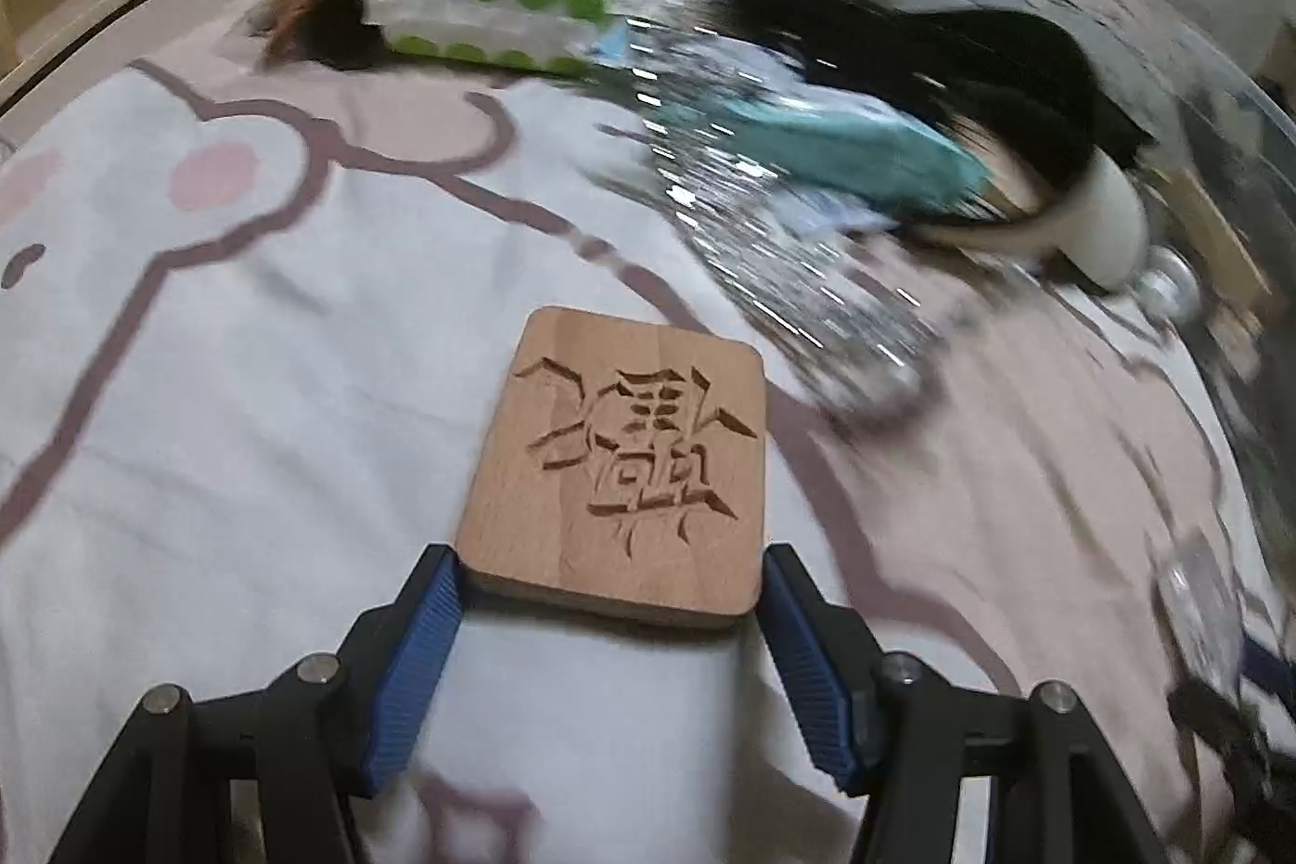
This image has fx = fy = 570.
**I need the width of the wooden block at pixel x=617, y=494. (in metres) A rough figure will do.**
Probably around 0.06 m.

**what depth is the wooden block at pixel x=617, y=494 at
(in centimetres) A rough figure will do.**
Estimated at 12 cm.

